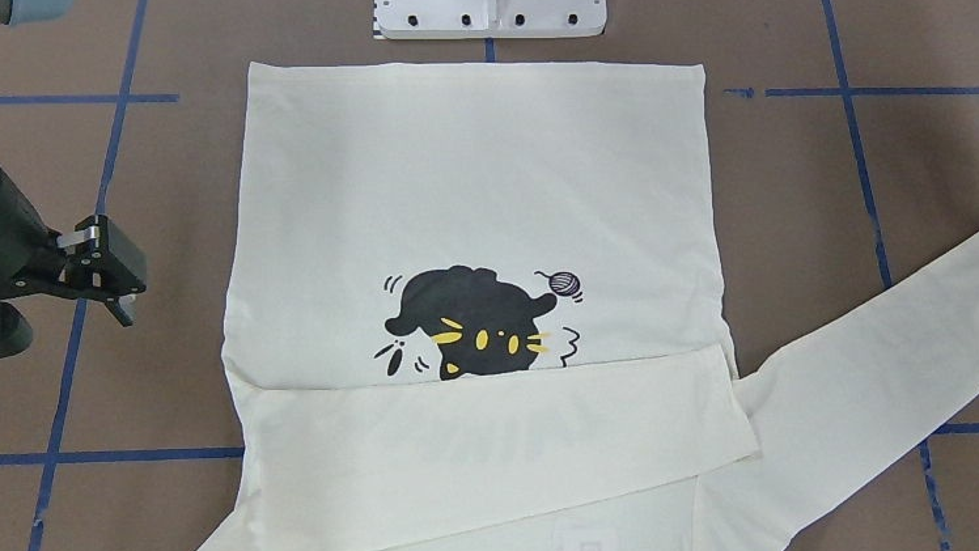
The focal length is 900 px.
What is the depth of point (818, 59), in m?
1.046
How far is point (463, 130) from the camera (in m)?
0.973
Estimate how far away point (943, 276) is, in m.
0.926
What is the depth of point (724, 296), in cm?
90.9
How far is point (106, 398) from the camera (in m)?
0.839
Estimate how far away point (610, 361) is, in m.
0.869
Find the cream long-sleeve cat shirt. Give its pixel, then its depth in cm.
(492, 402), 84.1 cm
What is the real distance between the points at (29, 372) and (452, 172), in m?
0.448
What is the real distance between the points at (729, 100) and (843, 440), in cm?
40.3
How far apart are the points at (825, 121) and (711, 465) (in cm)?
43.4
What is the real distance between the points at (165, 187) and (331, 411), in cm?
31.0
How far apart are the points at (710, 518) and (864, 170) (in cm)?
42.9
